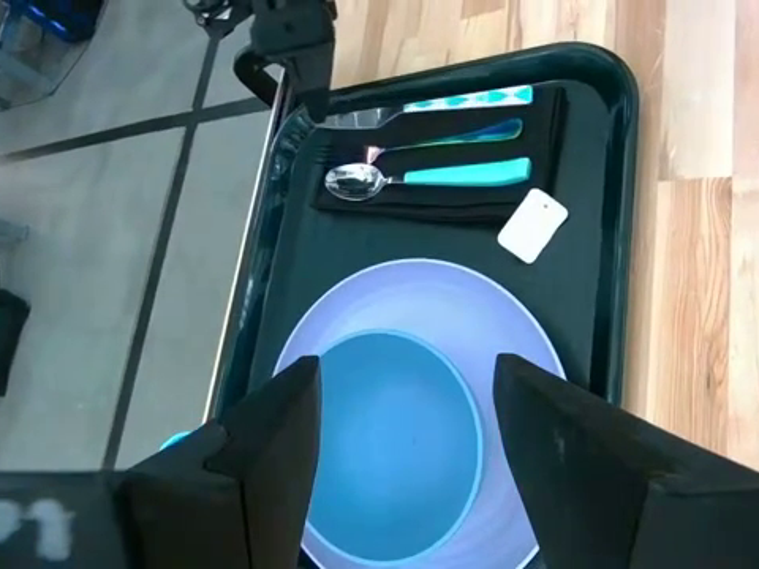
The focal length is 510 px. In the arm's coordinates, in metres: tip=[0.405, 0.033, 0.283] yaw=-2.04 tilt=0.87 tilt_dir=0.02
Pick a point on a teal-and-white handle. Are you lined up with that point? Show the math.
Teal-and-white handle: pixel (505, 173)
Spot straight below the gripper: (593, 460)
Offset right in the picture ≈ -0.028 m
Offset up in the picture ≈ 0.220 m
Picture right, in the arm's axes = (cos(yaw), sin(yaw)) = (cos(-2.04), sin(-2.04)) = (-0.452, -0.892)
Picture up, in the arm's axes = (-sin(yaw), cos(yaw)) = (0.892, -0.452)
Move = offset right × picture right + offset up × picture up = -0.028 × (-0.452, -0.892) + 0.220 × (0.892, -0.452) = (0.209, -0.074) m
New position = tip + move = (0.405, 0.033) + (0.209, -0.074) = (0.614, -0.041) m
Distance to move = √(0.209² + (-0.074)²) = 0.222 m
Lined up (within 0.02 m)? 0.222 ≥ 0.02, so no
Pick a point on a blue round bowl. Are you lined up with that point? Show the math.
Blue round bowl: pixel (399, 468)
Spot straight below the gripper: (593, 460)
Offset right in the picture ≈ -0.132 m
Offset up in the picture ≈ -0.002 m
Picture right, in the arm's axes = (cos(yaw), sin(yaw)) = (cos(-2.04), sin(-2.04)) = (-0.452, -0.892)
Picture up, in the arm's axes = (-sin(yaw), cos(yaw)) = (0.892, -0.452)
Move = offset right × picture right + offset up × picture up = -0.132 × (-0.452, -0.892) + (-0.002) × (0.892, -0.452) = (0.058, 0.119) m
New position = tip + move = (0.405, 0.033) + (0.058, 0.119) = (0.463, 0.152) m
Distance to move = √(0.058² + 0.119²) = 0.132 m
Lined up (within 0.02 m)? 0.132 ≥ 0.02, so no
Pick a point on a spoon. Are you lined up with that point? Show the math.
Spoon: pixel (353, 180)
Spot straight below the gripper: (593, 460)
Offset right in the picture ≈ -0.172 m
Offset up in the picture ≈ 0.262 m
Picture right, in the arm's axes = (cos(yaw), sin(yaw)) = (cos(-2.04), sin(-2.04)) = (-0.452, -0.892)
Picture up, in the arm's axes = (-sin(yaw), cos(yaw)) = (0.892, -0.452)
Move = offset right × picture right + offset up × picture up = -0.172 × (-0.452, -0.892) + 0.262 × (0.892, -0.452) = (0.311, 0.035) m
New position = tip + move = (0.405, 0.033) + (0.311, 0.035) = (0.716, 0.068) m
Distance to move = √(0.311² + 0.035²) = 0.313 m
Lined up (within 0.02 m)? 0.313 ≥ 0.02, so no
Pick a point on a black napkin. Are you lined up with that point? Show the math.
Black napkin: pixel (448, 204)
Spot straight below the gripper: (593, 460)
Offset right in the picture ≈ -0.081 m
Offset up in the picture ≈ 0.210 m
Picture right, in the arm's axes = (cos(yaw), sin(yaw)) = (cos(-2.04), sin(-2.04)) = (-0.452, -0.892)
Picture up, in the arm's axes = (-sin(yaw), cos(yaw)) = (0.892, -0.452)
Move = offset right × picture right + offset up × picture up = -0.081 × (-0.452, -0.892) + 0.210 × (0.892, -0.452) = (0.224, -0.023) m
New position = tip + move = (0.405, 0.033) + (0.224, -0.023) = (0.629, 0.010) m
Distance to move = √(0.224² + (-0.023)²) = 0.225 m
Lined up (within 0.02 m)? 0.225 ≥ 0.02, so no
